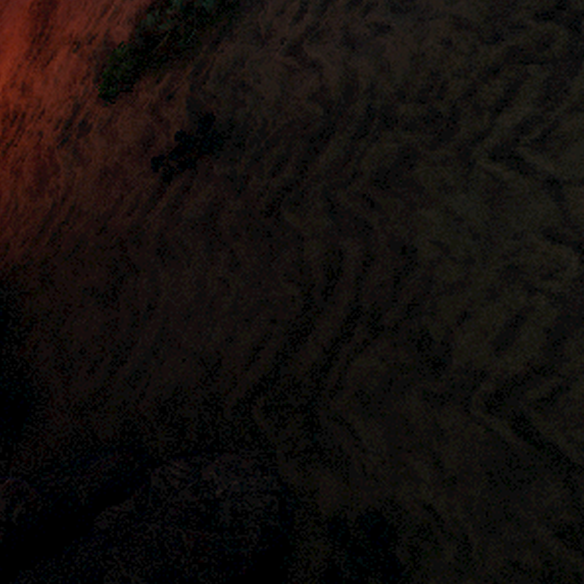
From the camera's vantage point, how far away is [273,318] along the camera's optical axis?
3948 mm

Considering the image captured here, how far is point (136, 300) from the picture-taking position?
15.3ft

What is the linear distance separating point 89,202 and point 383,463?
3.63 metres

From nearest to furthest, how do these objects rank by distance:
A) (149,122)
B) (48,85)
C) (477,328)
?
1. (477,328)
2. (149,122)
3. (48,85)

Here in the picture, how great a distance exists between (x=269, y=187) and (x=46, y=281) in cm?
230

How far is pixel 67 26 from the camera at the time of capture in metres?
7.31

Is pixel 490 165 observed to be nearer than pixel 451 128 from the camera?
Yes

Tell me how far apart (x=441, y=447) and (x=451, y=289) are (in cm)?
84

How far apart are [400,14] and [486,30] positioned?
2.18 feet

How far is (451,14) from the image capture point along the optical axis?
4359mm

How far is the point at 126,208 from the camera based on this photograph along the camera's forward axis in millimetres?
5172

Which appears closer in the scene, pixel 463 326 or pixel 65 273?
pixel 463 326

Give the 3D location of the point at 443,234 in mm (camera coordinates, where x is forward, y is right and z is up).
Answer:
(3646, 761, 293)

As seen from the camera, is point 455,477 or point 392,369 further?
point 392,369

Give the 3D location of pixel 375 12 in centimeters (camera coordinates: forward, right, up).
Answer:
(469, 50, 189)

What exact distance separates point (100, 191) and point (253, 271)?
209 cm

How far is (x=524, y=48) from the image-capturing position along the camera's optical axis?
157 inches

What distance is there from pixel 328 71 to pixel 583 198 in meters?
2.03

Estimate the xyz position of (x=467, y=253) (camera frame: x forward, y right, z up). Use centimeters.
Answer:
(355, 86, 18)

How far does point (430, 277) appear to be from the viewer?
11.8 feet

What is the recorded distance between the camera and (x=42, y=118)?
21.8 ft

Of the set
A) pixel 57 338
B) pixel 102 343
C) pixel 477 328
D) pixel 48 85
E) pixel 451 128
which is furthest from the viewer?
pixel 48 85

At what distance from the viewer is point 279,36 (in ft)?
16.9
